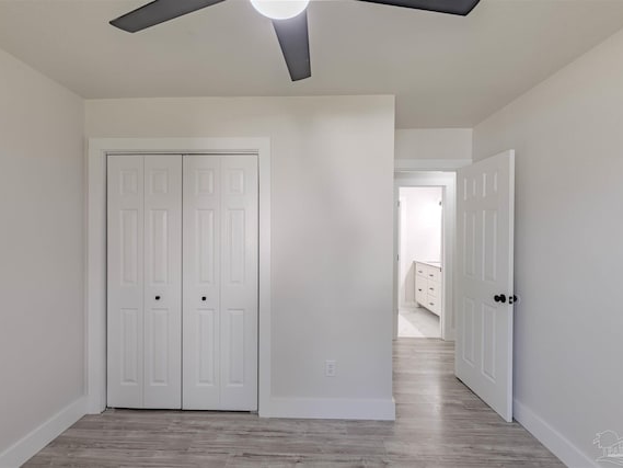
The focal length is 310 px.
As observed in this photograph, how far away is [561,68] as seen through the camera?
193 cm

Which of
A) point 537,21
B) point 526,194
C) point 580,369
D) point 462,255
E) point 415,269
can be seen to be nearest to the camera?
point 537,21

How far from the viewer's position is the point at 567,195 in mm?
1905

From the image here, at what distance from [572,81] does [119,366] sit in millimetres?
3564

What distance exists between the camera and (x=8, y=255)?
1701 millimetres

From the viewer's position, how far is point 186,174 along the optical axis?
232cm

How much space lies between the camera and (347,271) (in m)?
2.28

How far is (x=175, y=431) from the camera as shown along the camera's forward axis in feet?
6.90

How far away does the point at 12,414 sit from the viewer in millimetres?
1731

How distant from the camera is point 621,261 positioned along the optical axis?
158cm

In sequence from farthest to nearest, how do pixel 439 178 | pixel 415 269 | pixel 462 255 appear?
1. pixel 415 269
2. pixel 439 178
3. pixel 462 255

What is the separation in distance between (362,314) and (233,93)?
6.02 feet

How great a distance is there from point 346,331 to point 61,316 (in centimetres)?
196

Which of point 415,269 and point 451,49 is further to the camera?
point 415,269

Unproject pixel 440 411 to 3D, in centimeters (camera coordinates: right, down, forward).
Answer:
(97, 134, 239)

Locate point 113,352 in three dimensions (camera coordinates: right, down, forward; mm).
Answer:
(-1507, 898, 2345)

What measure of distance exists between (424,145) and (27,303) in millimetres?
3313

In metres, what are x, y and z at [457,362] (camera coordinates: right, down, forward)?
(1.36, 1.20, 2.98)

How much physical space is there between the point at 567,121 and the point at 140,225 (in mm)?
2915

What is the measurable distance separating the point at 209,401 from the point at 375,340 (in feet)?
4.31

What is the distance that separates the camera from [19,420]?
1.77 m

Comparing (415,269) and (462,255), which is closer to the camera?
(462,255)

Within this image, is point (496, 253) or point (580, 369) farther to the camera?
point (496, 253)
